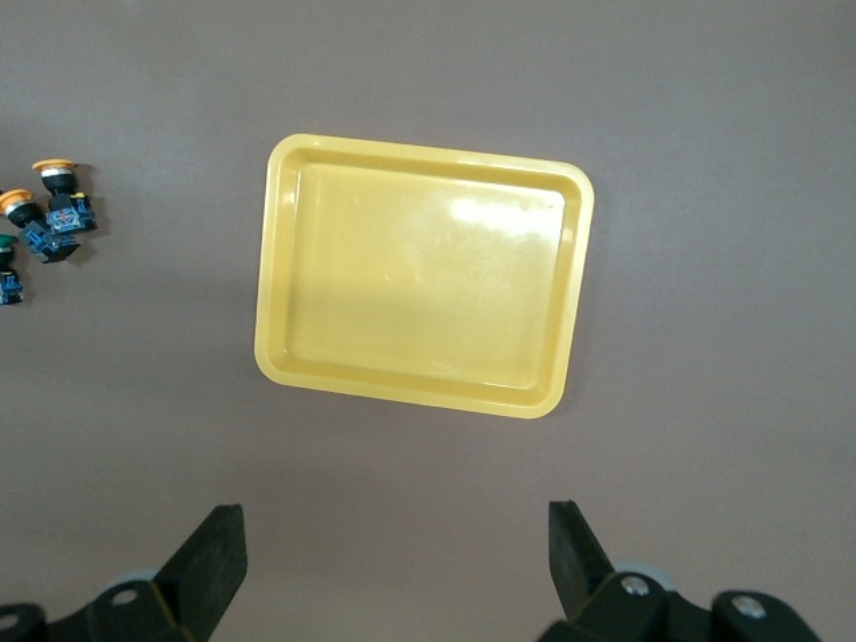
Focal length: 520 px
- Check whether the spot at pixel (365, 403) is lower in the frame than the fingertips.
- No.
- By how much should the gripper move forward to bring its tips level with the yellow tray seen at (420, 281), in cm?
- Close to 40.5 cm.
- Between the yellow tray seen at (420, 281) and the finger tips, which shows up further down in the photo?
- In the photo, the finger tips appear further down.
